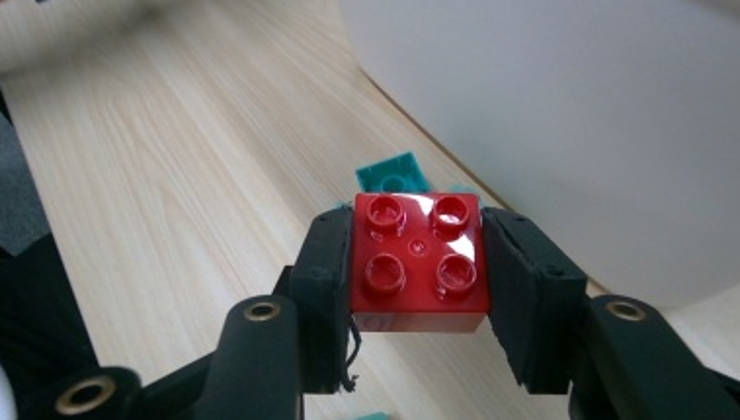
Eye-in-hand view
- Need the camera-distance difference: the spot at <299, 165> minus the spot at <500, 374>. Tell me briefly.
- It's 7.3 cm deeper.
- How do the spot at <137, 10> and the red four-stud brick @ <416, 262> compare, which is closer to the camera? Tell me briefly.
- Going with the red four-stud brick @ <416, 262>.
- Of the spot at <250, 22> and the spot at <428, 43>, which has the smaller depth? Tell me briefly.
- It looks like the spot at <428, 43> is nearer.
- How far is the red four-stud brick @ <416, 262> located from the spot at <500, 374>? Tell me briefly.
- Looks like 11.2 cm.
- Work out how far the spot at <465, 403> is from the camera's viewpoint. Tell me briefly.
- It's about 18.2 cm away.
